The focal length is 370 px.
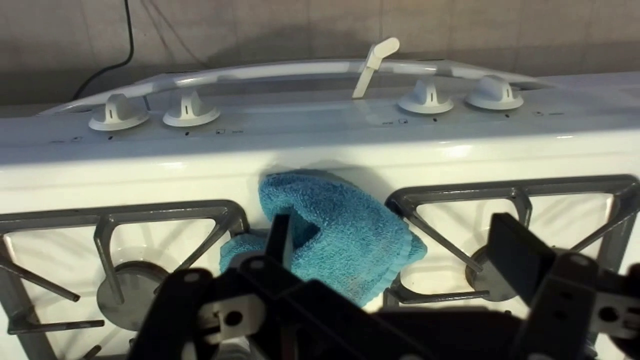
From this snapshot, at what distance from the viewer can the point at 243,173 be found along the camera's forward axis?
34.5 cm

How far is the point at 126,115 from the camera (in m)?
0.38

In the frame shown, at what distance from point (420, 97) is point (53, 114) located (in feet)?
1.40

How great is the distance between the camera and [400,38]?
44.94 inches

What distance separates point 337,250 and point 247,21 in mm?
1033

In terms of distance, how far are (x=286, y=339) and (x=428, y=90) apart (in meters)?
0.33

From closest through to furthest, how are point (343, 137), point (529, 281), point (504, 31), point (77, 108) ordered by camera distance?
point (529, 281), point (343, 137), point (77, 108), point (504, 31)

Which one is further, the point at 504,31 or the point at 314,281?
the point at 504,31

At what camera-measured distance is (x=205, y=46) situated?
1155 mm

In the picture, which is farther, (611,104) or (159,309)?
(611,104)

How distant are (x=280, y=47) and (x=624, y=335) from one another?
1.16m

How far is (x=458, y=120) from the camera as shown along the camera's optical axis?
37.1cm

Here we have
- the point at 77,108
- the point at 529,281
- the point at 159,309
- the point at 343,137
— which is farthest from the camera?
the point at 77,108

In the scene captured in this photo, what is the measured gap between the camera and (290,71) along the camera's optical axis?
1.503ft

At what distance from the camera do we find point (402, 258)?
0.33 metres

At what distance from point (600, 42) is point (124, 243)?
1.44m

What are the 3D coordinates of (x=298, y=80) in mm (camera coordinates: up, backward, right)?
(132, -473, -30)

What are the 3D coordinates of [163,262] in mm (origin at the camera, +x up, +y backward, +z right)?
(-86, -395, -171)

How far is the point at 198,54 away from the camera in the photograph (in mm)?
1166

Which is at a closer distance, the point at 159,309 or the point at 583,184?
the point at 159,309

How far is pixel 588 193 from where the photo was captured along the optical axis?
37.9cm

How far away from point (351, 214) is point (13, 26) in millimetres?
1380

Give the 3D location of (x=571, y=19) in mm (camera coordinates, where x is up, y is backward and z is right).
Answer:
(508, -1145, 775)
